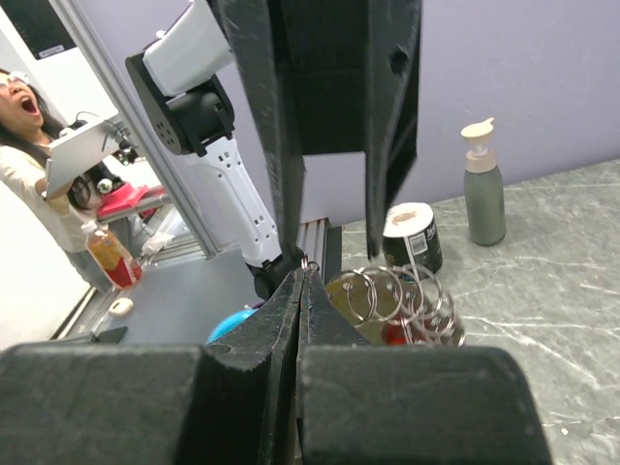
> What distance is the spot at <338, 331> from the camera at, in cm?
9 cm, roughly.
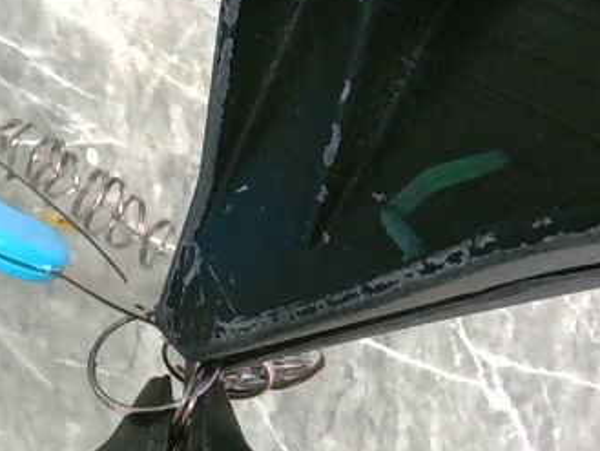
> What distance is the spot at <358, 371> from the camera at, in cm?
45 cm, roughly.
